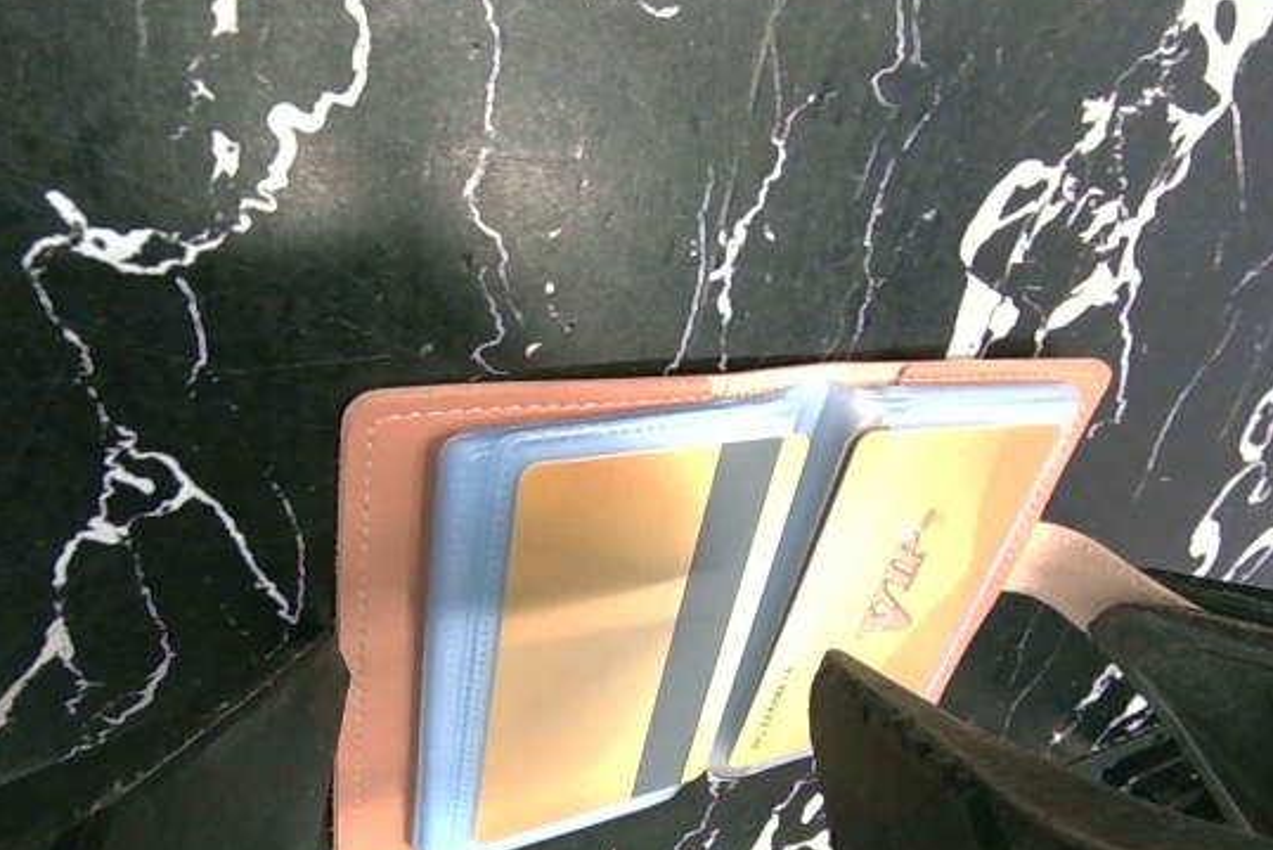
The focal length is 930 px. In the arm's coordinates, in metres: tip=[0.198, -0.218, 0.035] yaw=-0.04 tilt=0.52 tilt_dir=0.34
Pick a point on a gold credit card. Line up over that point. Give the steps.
Gold credit card: pixel (632, 550)
Going straight down, the gripper lands at: (549, 631)
Gap right in the image ≈ 0.016 m
Gap up in the image ≈ 0.012 m
Image right, in the arm's axes = (cos(yaw), sin(yaw)) = (cos(-0.04), sin(-0.04)) = (0.999, -0.040)
Image up, in the arm's axes = (-sin(yaw), cos(yaw)) = (0.040, 0.999)
Move = gap right × image right + gap up × image up = 0.016 × (0.999, -0.040) + 0.012 × (0.040, 0.999) = (0.016, 0.011) m
New position = tip + move = (0.198, -0.218) + (0.016, 0.011) = (0.214, -0.207) m
Length of the move = √(0.016² + 0.011²) = 0.019 m
Already lined up (within 0.02 m)? 0.019 < 0.02, so yes
